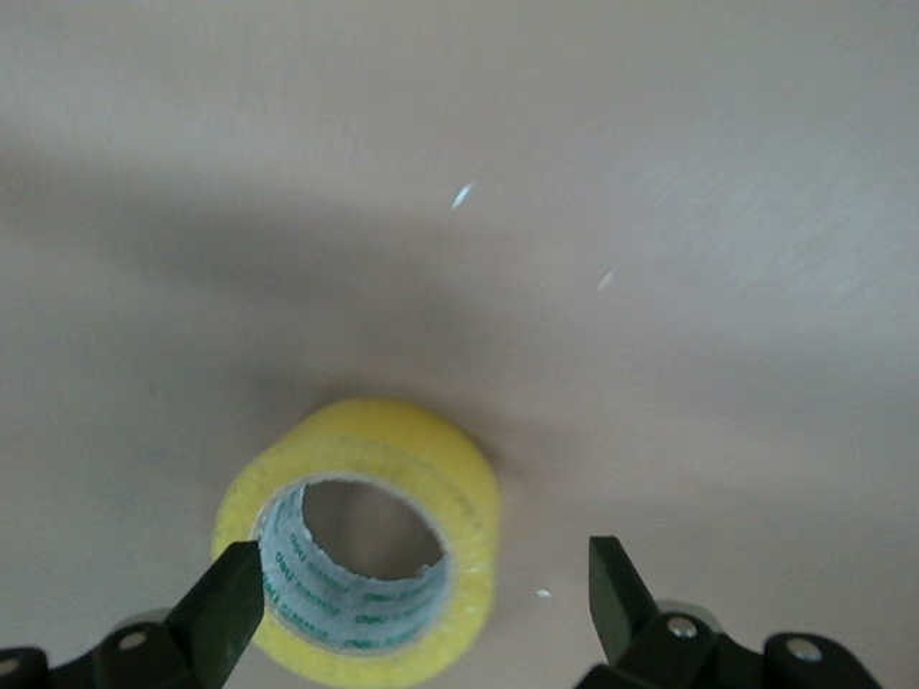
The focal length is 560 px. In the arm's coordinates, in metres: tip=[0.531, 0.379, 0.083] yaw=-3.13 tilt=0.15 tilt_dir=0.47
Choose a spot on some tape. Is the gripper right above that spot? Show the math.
Tape: at (431, 468)
Where the gripper would land: (442, 504)
Gap right in the picture ≈ -0.004 m
Gap up in the picture ≈ 0.011 m
Picture right, in the arm's axes = (cos(yaw), sin(yaw)) = (cos(-3.13), sin(-3.13)) = (-1.000, -0.012)
Picture up, in the arm's axes = (-sin(yaw), cos(yaw)) = (0.012, -1.000)
Move = gap right · picture right + gap up · picture up = -0.004 · (-1.000, -0.012) + 0.011 · (0.012, -1.000) = (0.004, -0.011) m
Goal = tip + move = (0.531, 0.379) + (0.004, -0.011) = (0.535, 0.368) m
Length of the move = √(0.004² + (-0.011)²) = 0.012 m
Lined up (within 0.02 m)? 0.012 < 0.02, so yes
